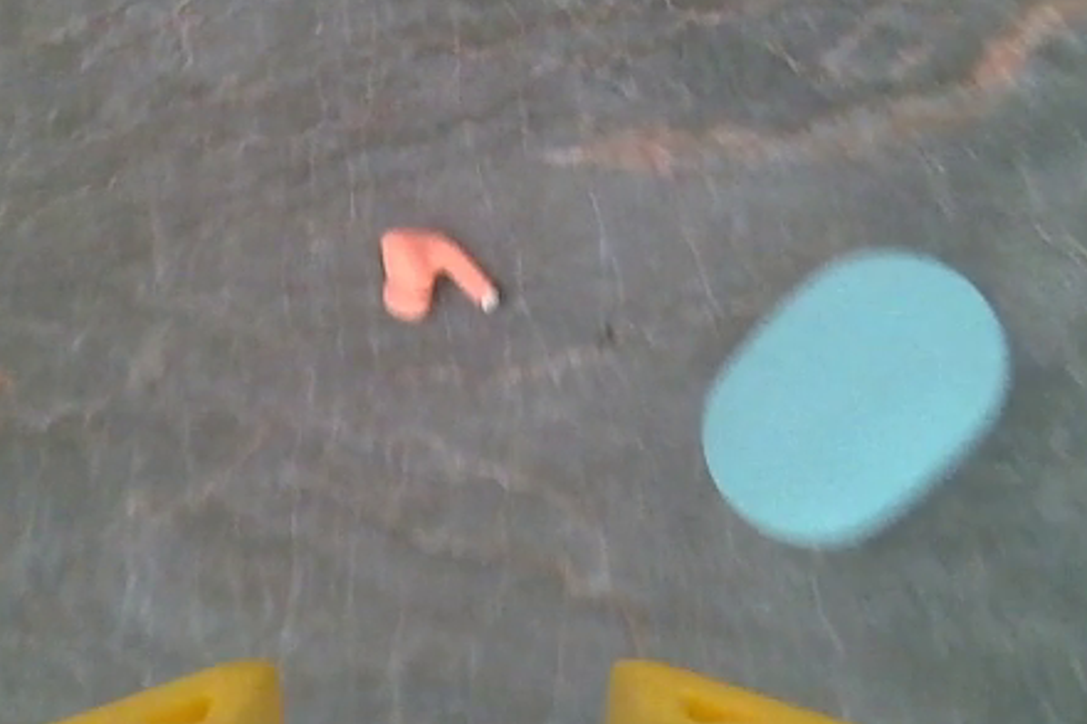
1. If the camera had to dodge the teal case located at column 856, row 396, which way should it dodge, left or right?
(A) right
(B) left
(B) left
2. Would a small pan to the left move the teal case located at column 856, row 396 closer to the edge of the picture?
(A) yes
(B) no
(A) yes
